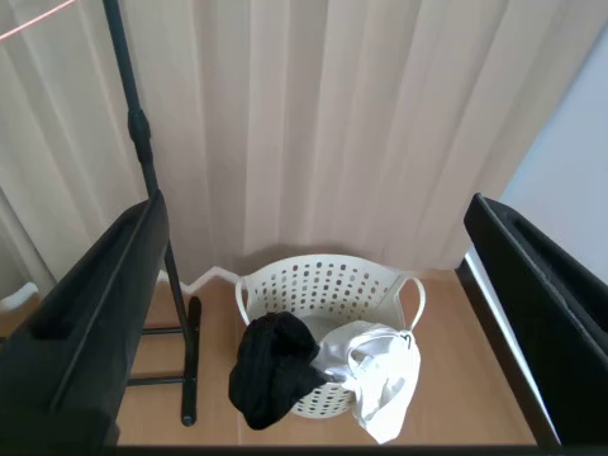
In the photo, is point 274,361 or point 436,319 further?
point 436,319

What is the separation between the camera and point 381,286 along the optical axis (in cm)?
116.3

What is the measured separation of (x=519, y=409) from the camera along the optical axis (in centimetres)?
124.3

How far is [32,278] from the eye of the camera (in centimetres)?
123.1

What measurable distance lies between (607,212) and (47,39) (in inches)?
48.90

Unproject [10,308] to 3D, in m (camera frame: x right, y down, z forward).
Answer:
(-0.963, 0.264, 1.311)

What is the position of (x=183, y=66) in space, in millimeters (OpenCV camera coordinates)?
(-261, -351, 884)

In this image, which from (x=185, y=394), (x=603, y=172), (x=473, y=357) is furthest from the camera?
(x=473, y=357)

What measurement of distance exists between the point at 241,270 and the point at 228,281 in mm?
87

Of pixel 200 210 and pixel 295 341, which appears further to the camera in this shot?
pixel 200 210

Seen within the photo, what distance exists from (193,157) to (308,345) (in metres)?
0.55

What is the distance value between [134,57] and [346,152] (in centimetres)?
55.4

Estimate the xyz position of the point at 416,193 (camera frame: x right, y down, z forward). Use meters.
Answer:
(0.336, -0.105, 1.247)

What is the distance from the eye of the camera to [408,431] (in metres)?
1.17

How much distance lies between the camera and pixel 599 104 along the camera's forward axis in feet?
3.12

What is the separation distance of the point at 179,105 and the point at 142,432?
0.86m

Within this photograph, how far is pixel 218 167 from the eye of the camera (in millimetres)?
1106

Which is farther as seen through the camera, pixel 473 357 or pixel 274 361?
pixel 473 357

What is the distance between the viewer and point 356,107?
1.00 meters

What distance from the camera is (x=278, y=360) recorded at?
901 millimetres

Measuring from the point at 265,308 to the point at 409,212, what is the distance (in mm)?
540

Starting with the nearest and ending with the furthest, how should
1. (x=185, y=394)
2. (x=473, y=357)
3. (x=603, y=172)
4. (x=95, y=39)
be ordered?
(x=95, y=39), (x=603, y=172), (x=185, y=394), (x=473, y=357)

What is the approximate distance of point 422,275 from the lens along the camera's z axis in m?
1.56
